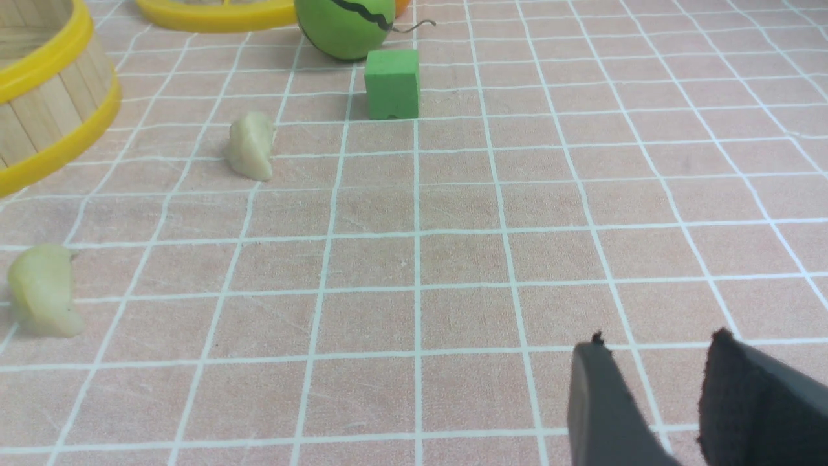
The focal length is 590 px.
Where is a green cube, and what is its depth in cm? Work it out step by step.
Position in the image: (392, 65)
Endpoints: (391, 50), (393, 117)
Size in the image = √((393 − 391)² + (117 − 50)²) = 67 px
True size ≈ 4.5 cm
Depth = focal length × true size / size in the image = 590 × 4.5 / 67 = 39.6 cm
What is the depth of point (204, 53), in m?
0.49
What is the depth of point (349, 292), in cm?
29.1
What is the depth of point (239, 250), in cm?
31.5
